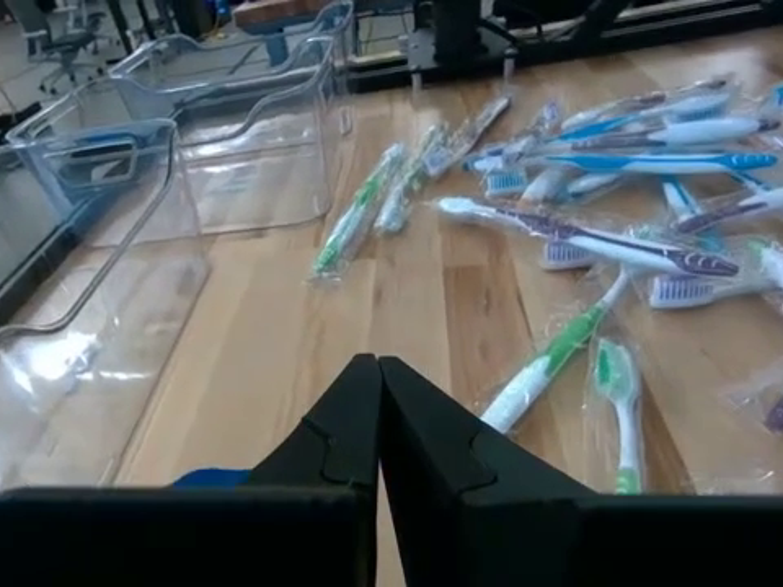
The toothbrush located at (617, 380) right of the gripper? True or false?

True

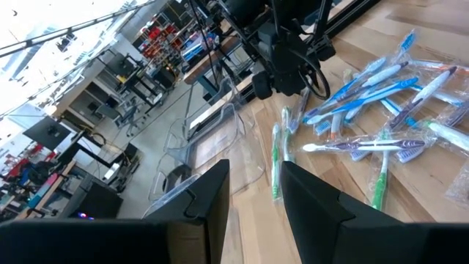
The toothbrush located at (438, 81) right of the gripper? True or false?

True

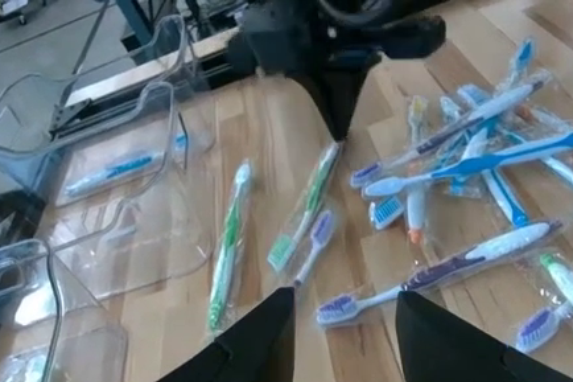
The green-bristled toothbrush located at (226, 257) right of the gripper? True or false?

False

